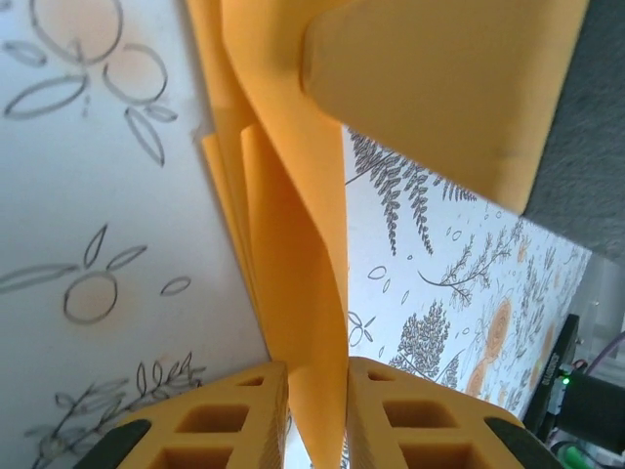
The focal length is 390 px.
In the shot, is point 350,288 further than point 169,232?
Yes

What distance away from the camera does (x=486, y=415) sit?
2.50 inches

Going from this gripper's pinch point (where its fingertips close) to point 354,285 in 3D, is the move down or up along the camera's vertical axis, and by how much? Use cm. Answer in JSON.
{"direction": "up", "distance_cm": 2.0}

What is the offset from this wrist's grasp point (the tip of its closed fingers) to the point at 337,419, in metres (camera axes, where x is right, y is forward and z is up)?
(0.005, 0.004, -0.012)

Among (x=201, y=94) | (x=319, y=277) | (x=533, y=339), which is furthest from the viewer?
(x=533, y=339)

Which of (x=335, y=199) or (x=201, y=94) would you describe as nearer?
(x=201, y=94)

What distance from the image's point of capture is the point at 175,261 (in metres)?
0.072

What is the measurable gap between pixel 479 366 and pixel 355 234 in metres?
0.160

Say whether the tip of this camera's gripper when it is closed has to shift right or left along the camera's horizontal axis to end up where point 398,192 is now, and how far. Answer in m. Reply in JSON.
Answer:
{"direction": "right", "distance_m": 0.028}

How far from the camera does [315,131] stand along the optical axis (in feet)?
0.270

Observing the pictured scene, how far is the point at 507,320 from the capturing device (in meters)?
0.251

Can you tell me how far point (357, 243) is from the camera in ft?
0.371

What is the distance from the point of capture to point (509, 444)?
0.183ft

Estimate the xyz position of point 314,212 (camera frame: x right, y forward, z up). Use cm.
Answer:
(0.1, 8.6, 0.5)

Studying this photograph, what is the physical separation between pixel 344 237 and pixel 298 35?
0.046m

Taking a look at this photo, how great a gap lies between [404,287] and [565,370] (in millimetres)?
361

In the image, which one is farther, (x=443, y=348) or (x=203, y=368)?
(x=443, y=348)

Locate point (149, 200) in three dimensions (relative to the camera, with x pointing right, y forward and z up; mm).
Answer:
(-27, 66, 6)

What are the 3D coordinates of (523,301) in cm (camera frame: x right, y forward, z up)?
(15.6, 27.5, -4.8)

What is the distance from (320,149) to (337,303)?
36 mm

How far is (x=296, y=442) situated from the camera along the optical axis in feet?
0.354

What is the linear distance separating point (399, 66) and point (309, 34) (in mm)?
22

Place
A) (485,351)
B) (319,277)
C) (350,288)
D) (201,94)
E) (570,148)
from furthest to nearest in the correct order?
(485,351)
(350,288)
(319,277)
(201,94)
(570,148)

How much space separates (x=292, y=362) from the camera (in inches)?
3.67

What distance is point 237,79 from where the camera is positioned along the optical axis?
7.0 centimetres

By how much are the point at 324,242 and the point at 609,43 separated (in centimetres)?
5.9

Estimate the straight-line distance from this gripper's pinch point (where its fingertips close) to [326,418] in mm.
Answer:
13
